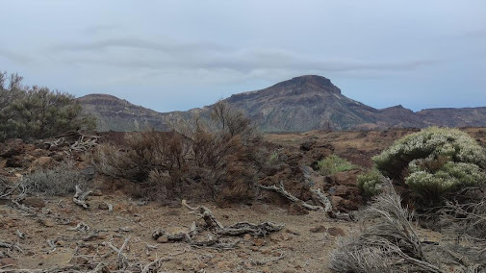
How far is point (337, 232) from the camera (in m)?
6.16
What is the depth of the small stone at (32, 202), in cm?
632.4
